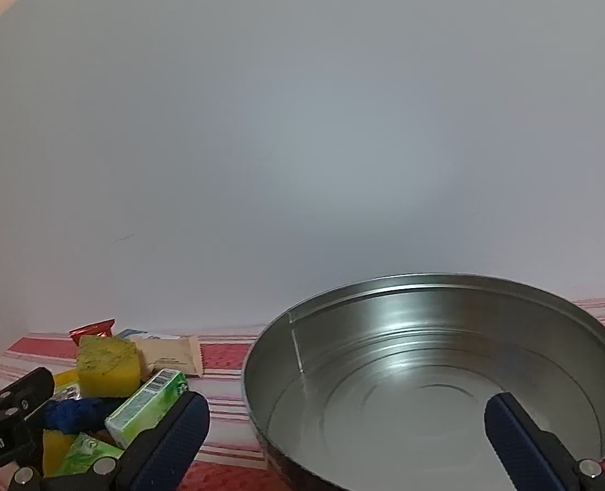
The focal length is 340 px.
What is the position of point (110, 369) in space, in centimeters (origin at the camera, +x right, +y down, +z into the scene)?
(-15.6, 9.1, 22.3)

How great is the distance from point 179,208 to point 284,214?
0.399ft

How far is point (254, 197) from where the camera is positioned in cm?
35.4

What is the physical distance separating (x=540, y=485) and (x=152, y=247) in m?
0.409

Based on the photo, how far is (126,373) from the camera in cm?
22.9

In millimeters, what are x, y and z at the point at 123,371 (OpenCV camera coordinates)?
(-147, 94, 228)

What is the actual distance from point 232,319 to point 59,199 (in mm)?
308

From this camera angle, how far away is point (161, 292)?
0.389 m

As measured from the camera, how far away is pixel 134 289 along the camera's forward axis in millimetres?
393

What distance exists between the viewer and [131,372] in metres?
0.233

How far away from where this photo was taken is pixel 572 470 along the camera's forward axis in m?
0.049

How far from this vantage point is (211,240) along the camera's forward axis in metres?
0.368

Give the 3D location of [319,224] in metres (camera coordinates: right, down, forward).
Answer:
(0.017, -0.022, 0.352)

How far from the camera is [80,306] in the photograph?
0.414 metres

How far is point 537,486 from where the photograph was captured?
0.179ft

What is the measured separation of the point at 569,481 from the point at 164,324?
1.415 ft
